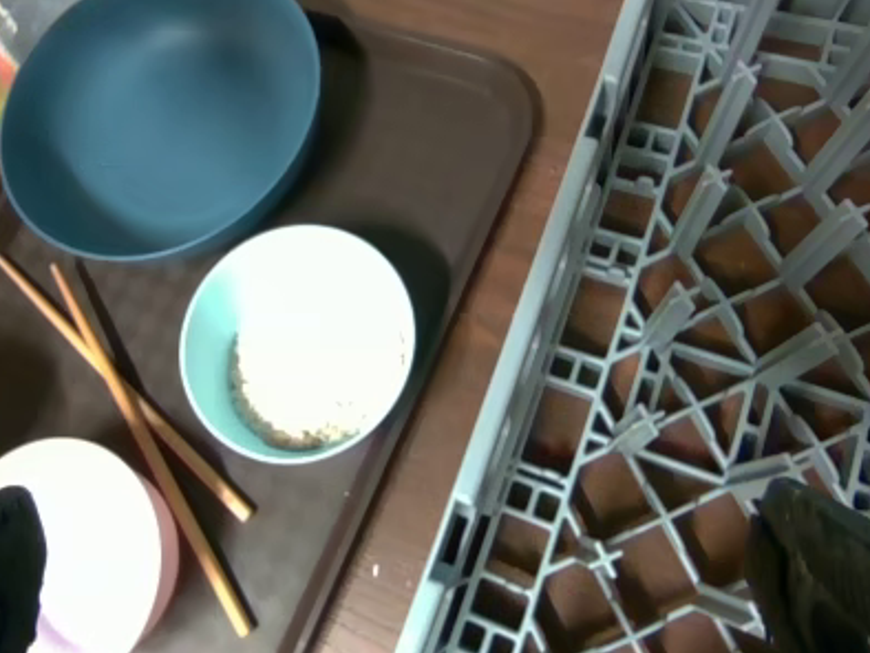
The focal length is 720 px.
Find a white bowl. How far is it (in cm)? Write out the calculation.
Pixel: (305, 285)
Edge pixels: (296, 226), (296, 462)
Span in pixels = 462 - 226 = 236 px
Actual span ≈ 11.9 cm
Distance from the camera = focal length · actual span / span in pixels = 720 · 11.9 / 236 = 36.3 cm
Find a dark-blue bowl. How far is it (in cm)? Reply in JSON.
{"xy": [162, 100], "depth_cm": 47.4}
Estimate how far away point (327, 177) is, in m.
0.434
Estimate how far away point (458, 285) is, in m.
0.393
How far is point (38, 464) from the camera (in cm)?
36.0
